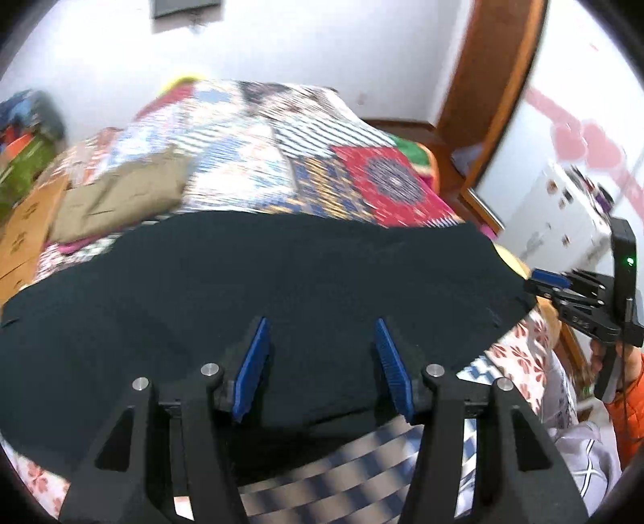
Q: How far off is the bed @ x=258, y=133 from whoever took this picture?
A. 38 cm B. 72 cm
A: A
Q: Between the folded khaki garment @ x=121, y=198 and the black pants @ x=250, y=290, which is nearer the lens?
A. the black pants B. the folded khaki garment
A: A
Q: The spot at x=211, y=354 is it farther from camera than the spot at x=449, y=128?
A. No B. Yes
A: A
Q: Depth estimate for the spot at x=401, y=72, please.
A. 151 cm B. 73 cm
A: A
